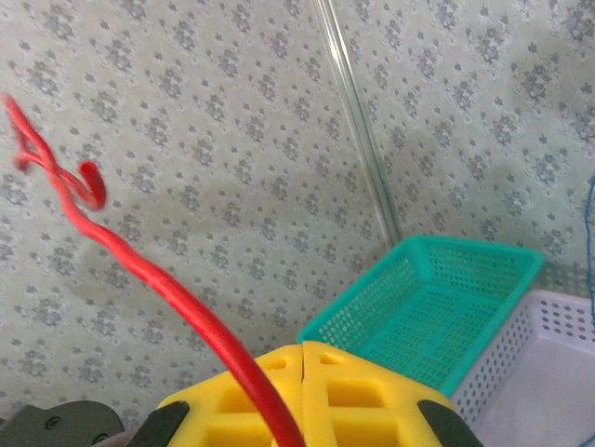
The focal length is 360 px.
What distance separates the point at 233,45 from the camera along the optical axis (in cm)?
67.2

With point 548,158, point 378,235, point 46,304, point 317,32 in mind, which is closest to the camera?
point 548,158

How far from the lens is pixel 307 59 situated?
0.748 meters

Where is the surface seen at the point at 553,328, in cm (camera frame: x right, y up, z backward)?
(37.6, -15.3, -52.9)

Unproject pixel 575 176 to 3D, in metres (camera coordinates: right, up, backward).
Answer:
(0.399, 0.068, -0.518)

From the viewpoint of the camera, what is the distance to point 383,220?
90.7 cm

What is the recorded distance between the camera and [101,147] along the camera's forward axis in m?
0.592

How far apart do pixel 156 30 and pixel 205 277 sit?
44.8cm

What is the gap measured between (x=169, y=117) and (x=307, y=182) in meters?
0.307

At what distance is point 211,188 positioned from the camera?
0.692 m

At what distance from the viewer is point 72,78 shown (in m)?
0.559

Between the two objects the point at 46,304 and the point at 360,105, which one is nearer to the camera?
the point at 46,304

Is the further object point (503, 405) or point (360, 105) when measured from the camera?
point (360, 105)

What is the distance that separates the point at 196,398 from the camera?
66 millimetres

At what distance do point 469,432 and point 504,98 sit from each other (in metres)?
0.612

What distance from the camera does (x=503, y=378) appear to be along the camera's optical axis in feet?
1.635

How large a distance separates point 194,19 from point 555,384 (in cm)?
79.2
